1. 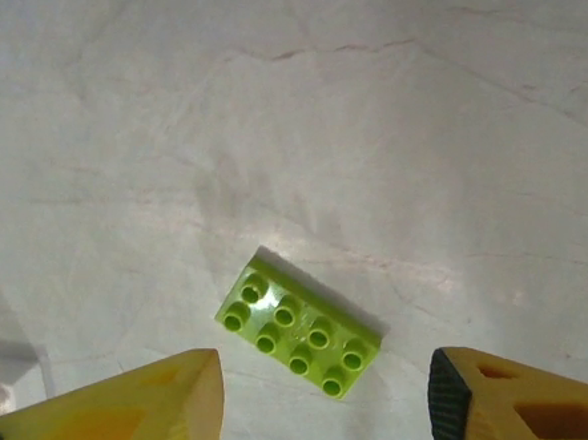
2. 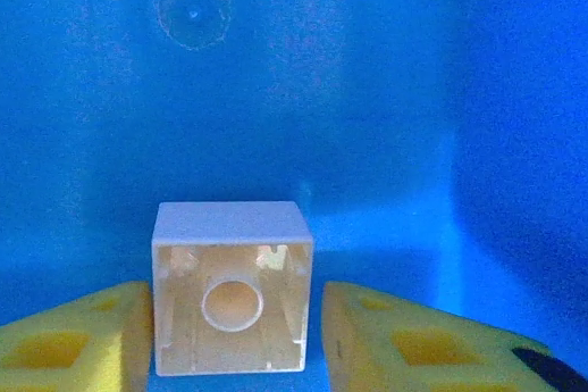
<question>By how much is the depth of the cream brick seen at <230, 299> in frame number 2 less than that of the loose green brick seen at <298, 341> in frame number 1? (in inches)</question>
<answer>4.9 inches</answer>
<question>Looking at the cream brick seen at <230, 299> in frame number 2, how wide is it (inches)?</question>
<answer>1.2 inches</answer>
